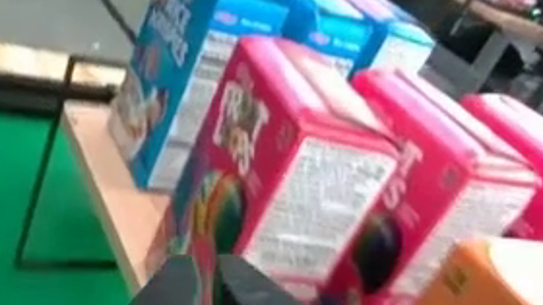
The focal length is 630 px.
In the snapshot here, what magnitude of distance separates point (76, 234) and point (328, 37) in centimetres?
28.7

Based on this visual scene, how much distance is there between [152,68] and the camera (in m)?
0.354

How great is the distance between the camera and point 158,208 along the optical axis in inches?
13.60

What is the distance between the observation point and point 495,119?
0.307 meters

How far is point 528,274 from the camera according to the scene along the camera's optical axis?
169mm

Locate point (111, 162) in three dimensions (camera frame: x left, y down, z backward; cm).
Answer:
(9.5, 0.6, -36.4)

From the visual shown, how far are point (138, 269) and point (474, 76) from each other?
320.7 centimetres

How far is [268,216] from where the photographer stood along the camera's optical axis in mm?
220

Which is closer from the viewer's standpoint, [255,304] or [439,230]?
[255,304]

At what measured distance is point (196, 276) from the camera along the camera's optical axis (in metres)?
0.093

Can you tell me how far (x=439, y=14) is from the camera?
11.408 feet

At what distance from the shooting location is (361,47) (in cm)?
36.8

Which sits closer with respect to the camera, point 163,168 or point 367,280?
point 367,280

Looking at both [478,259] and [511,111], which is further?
[511,111]

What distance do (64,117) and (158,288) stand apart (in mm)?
329

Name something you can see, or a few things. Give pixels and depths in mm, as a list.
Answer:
- pink boxes [317,185]: 218 mm

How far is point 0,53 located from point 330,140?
0.632 metres

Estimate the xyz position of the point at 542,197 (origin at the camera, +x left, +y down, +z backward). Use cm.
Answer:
(-11.0, 1.9, -28.3)
